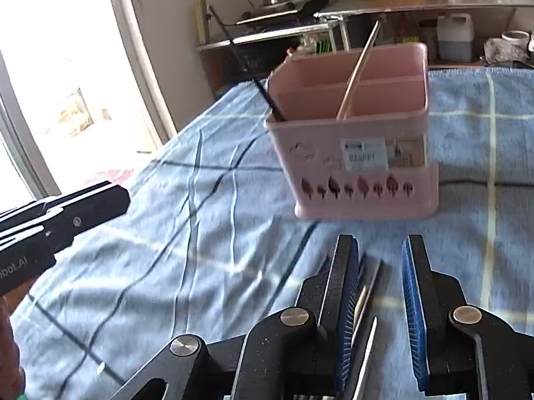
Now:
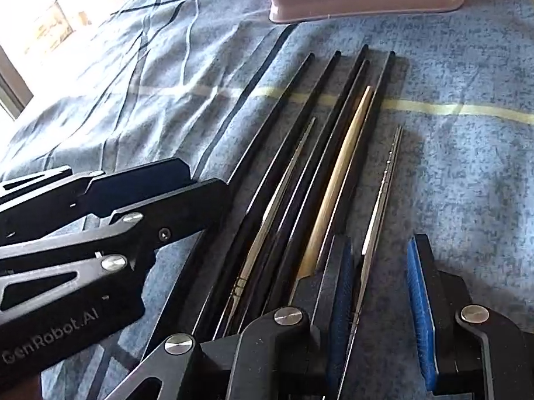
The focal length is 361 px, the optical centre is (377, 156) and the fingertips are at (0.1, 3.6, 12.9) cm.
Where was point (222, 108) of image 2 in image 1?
[266, 290]
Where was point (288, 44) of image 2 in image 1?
[310, 243]
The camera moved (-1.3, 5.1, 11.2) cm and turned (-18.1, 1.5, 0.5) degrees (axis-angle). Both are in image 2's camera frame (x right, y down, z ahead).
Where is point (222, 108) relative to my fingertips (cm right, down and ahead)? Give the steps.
Match in image 1: (266, 290)
Lens distortion: too large to triangulate
Depth by eye ≈ 19.6 cm
Right of the camera ≈ -9.1 cm
Down from the camera ≈ -2.8 cm
From the fingertips = (right, down, depth) - fingertips = (-9.1, -2.8, 19.6) - (0.1, 3.6, 12.9) = (-9.2, -6.4, 6.7) cm
Between the fingers? no
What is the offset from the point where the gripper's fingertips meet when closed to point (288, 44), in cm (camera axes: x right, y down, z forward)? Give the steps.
Match in image 1: (310, 243)
Lens distortion: too large to triangulate
Depth by eye ≈ 22.2 cm
Right of the camera ≈ -5.8 cm
Down from the camera ≈ -7.4 cm
From the fingertips = (right, down, depth) - fingertips = (-5.8, -7.4, 22.2) - (0.1, 3.6, 12.9) = (-5.9, -11.0, 9.3) cm
Between the fingers? no
